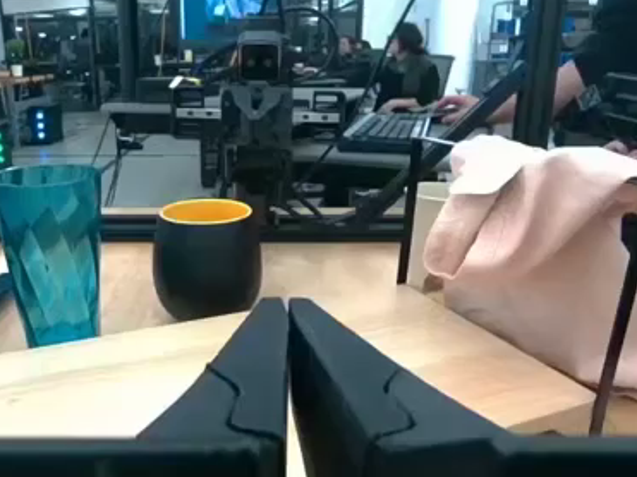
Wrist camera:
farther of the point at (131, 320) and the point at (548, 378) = the point at (131, 320)
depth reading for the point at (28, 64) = 506.9 cm
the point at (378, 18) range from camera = 519.1 cm
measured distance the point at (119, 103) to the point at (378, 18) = 444.4 cm
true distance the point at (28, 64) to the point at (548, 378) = 584.1 cm
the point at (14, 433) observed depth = 29.2 cm
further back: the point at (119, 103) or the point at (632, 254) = the point at (119, 103)
